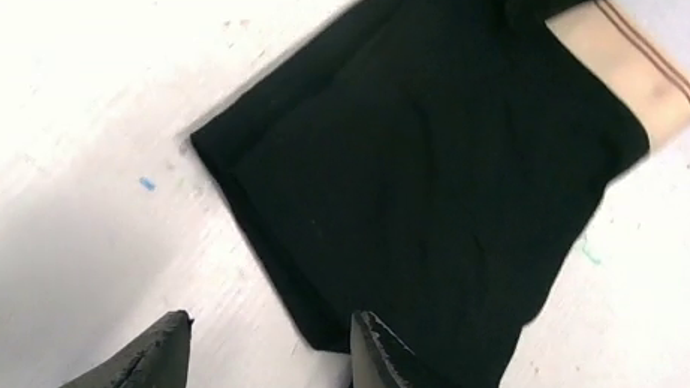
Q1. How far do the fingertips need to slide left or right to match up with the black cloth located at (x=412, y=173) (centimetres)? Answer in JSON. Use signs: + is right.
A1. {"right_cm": 5.7}

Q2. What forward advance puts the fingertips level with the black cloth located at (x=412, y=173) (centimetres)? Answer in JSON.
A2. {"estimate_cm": 10.9}

